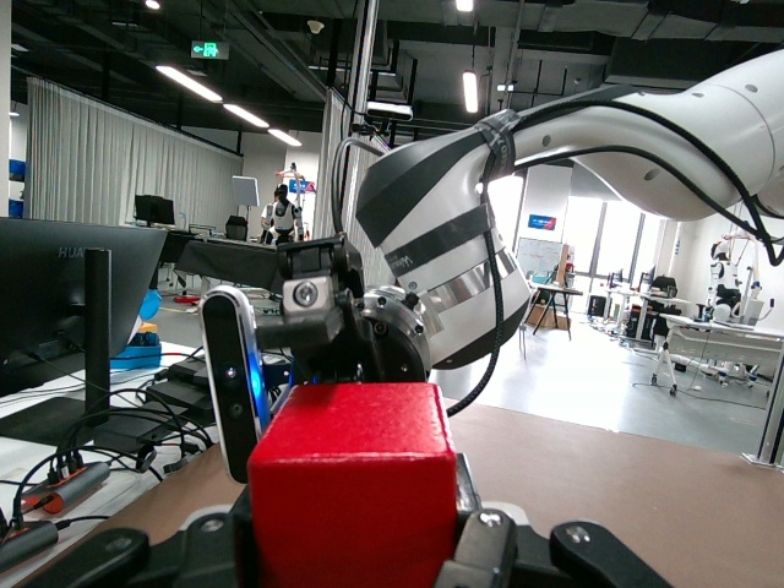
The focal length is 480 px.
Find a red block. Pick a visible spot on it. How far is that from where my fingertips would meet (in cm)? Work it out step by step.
Where the fingertips would meet: at (366, 479), depth ≈ 16.4 cm
Red block: at (352, 480), depth ≈ 10.8 cm
Ahead = object depth − fingertip depth = 10.8 − 16.4 = -5.6 cm
Right of the fingertips ≈ 0.0 cm
Down from the fingertips ≈ -2.1 cm
Straight-line distance = √(ahead² + right² + down²) = √((-5.6)² + 0.0² + (-2.1)²) = 6.0 cm
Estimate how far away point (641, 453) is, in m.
1.180
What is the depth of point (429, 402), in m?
0.140
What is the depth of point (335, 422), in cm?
12.7
